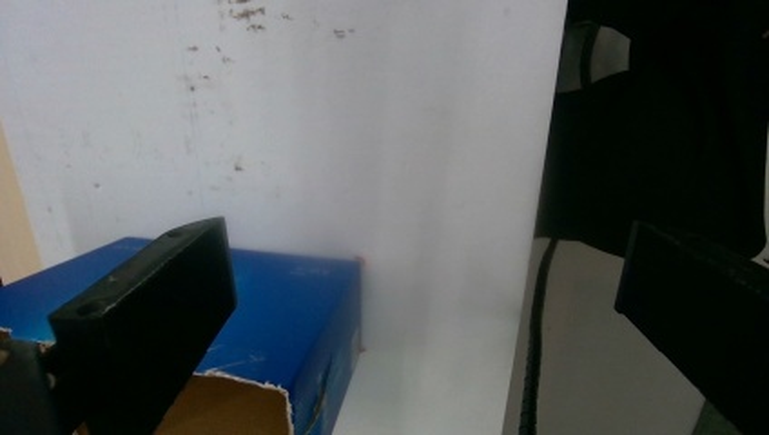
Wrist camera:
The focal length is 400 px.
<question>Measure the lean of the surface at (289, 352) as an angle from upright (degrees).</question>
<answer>1</answer>
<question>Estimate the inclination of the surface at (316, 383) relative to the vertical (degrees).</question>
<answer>1</answer>
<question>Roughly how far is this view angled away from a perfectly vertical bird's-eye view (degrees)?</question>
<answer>20</answer>
